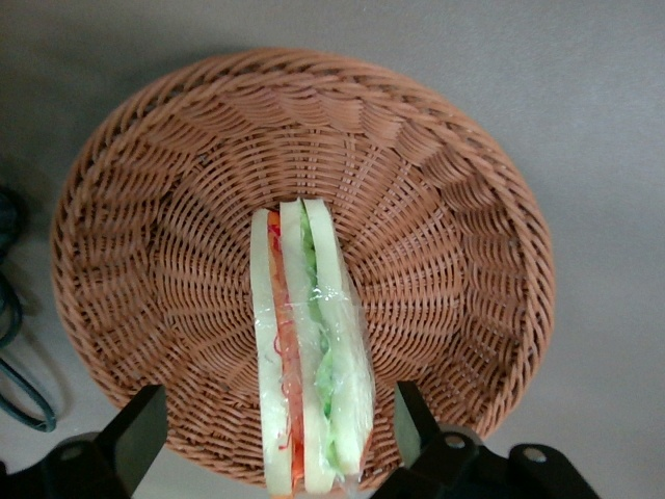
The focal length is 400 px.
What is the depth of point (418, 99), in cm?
18.4
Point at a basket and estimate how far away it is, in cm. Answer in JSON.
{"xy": [236, 134], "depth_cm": 23.7}
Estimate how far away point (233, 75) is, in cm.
18.4
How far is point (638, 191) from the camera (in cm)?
24.7
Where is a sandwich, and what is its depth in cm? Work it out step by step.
Location: (315, 368)
Opposite edges: (257, 350), (363, 343)
Size in the image = sqrt((363 - 257)^2 + (350 - 343)^2) = 106 px
True size ≈ 5.5 cm
Distance = focal length * true size / size in the image = 400 * 5.5 / 106 = 20.8 cm
